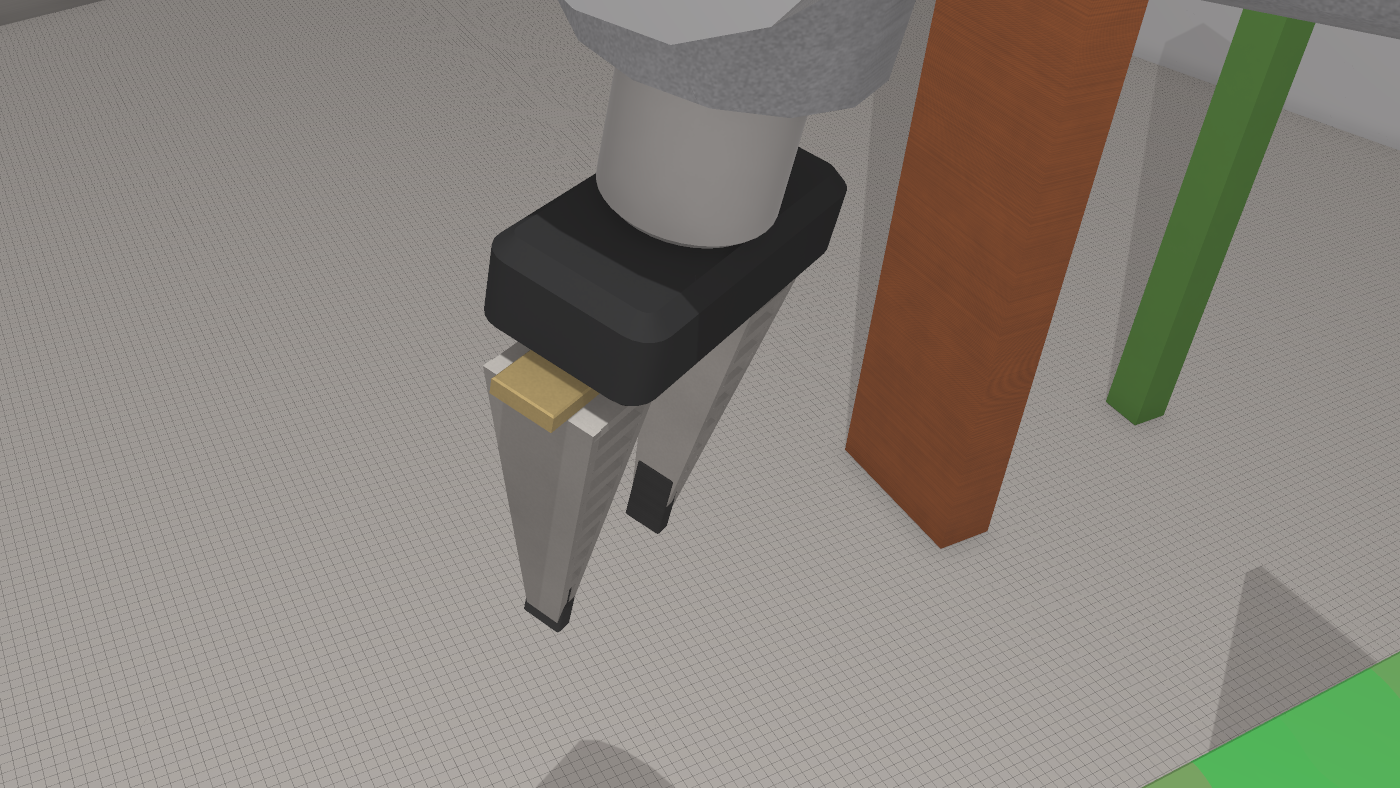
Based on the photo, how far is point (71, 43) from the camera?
311.0cm

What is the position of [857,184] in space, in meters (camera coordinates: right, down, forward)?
(0.346, -0.460, 2.899)

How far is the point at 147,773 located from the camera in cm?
157.2

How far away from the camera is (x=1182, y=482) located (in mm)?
2178

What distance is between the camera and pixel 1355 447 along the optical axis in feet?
7.532

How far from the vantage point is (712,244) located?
0.324m

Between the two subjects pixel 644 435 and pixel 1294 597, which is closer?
pixel 644 435

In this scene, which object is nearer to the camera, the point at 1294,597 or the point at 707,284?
the point at 707,284

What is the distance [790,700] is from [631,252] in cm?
149.6

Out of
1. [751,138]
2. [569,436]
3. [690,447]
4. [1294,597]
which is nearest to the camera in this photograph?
[751,138]

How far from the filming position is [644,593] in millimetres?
1874

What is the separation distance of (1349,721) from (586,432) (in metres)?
0.706

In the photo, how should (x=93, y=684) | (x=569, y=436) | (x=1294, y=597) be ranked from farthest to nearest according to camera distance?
(x=1294, y=597), (x=93, y=684), (x=569, y=436)

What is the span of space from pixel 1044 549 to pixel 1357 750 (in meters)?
1.205

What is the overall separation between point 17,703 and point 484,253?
3.937 feet

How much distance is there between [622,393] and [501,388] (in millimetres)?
31

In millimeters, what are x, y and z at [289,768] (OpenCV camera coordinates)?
(-496, 453, 1594)

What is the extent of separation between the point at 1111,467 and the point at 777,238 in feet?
6.467

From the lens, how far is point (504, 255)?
31.7 cm

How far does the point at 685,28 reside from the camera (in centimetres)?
24.6

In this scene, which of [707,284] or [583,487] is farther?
[583,487]

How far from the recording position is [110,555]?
1.842m

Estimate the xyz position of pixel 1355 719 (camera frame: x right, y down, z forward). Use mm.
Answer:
(418, 207, 841)
